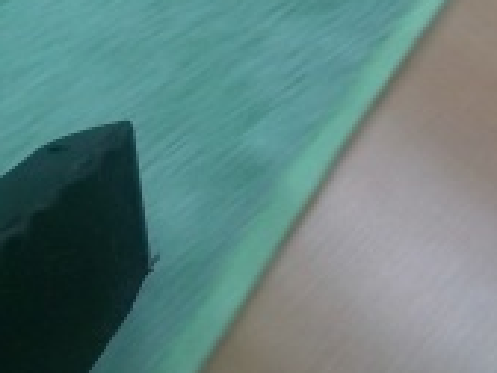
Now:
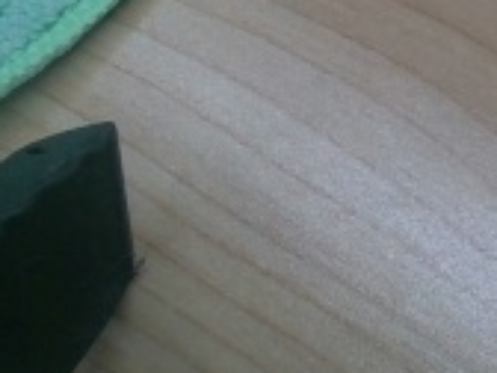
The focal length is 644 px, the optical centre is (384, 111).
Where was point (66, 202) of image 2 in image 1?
on the gripper
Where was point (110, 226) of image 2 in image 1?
on the gripper
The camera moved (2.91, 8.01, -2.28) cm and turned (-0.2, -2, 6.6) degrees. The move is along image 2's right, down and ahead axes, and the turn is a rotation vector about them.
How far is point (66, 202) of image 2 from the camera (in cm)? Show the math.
Match in image 1: it moves with the camera, so can't triangulate
Depth ≈ 7.0 cm
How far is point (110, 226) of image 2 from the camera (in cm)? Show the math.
Match in image 1: it moves with the camera, so can't triangulate
Depth ≈ 7.9 cm
